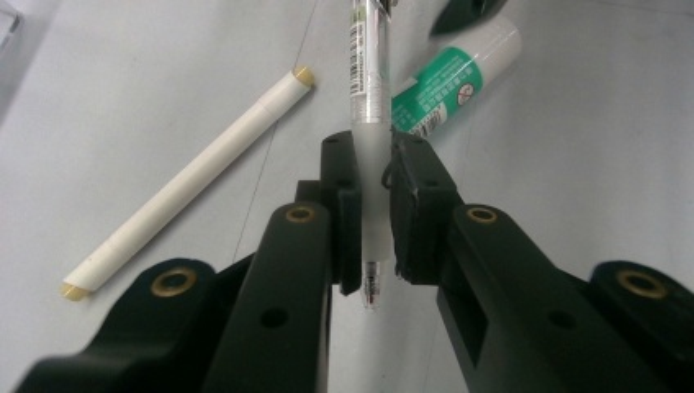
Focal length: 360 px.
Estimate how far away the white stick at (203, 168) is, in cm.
15.7
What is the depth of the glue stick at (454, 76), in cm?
15.2
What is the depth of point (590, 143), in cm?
16.2
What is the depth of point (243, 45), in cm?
18.7
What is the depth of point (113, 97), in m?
0.185
